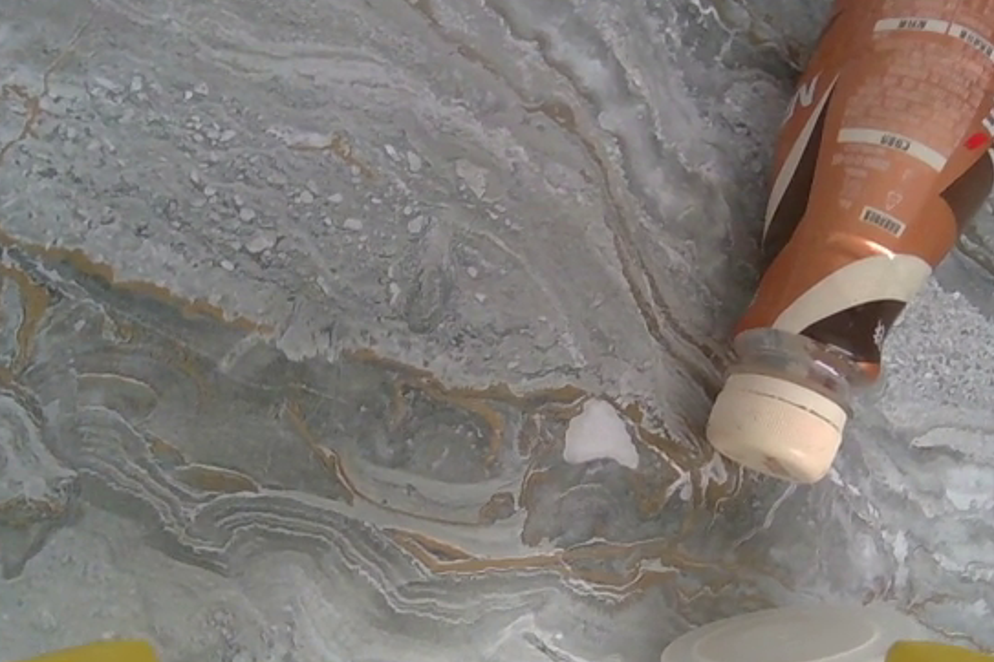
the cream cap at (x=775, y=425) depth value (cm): 17.3
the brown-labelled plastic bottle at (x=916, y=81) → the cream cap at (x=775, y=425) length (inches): 3.6
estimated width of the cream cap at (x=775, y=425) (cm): 3.1
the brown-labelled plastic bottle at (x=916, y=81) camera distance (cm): 17.4
